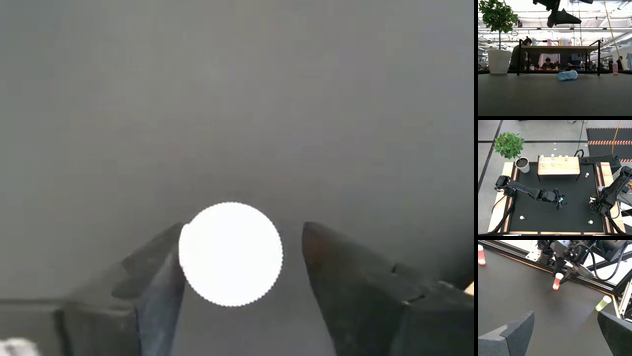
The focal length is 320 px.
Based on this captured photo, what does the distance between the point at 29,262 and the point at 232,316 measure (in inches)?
3.71

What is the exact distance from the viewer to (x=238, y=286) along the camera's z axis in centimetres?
8.4

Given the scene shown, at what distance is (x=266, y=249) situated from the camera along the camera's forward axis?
0.086 metres

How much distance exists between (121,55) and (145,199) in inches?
2.67

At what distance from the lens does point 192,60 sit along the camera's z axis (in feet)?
0.482

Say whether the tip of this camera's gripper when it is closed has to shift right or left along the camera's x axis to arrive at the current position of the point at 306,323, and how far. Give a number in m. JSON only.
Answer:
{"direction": "right", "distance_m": 0.028}

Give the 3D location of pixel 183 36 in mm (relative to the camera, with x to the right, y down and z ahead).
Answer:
(-25, -66, 148)

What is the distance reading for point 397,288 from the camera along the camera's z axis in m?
0.063

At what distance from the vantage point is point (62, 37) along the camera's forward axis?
143 mm

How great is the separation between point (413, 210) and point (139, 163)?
0.126 metres

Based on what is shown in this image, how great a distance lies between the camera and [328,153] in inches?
5.85

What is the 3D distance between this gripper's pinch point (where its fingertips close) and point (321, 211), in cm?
5.2

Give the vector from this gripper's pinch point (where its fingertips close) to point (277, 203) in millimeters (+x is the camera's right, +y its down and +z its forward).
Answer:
(15, -7, 36)

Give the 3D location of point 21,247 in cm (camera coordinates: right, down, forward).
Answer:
(-9.7, 3.1, 13.5)

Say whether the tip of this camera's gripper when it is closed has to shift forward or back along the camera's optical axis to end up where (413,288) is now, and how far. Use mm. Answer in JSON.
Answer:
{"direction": "back", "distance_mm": 46}

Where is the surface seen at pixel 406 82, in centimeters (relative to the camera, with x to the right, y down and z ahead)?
(7.8, -4.4, 15.4)

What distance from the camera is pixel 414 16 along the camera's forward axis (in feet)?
0.512

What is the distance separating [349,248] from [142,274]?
2.04 inches

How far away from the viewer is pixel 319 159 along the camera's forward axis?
5.83 inches

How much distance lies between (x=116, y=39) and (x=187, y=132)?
0.056 metres

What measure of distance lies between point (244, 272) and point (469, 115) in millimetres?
137

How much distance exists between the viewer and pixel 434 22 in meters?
0.156
